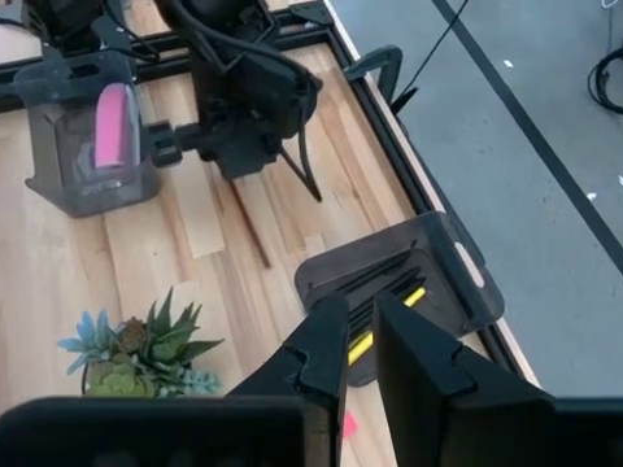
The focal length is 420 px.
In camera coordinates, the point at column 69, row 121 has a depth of 604 millimetres.
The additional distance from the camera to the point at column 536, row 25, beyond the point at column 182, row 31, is 1638 millimetres.
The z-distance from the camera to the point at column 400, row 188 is 586 millimetres.
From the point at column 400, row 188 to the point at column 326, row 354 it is 536 millimetres.
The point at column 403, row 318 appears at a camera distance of 88 millimetres.
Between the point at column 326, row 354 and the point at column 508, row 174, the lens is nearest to the point at column 326, row 354.
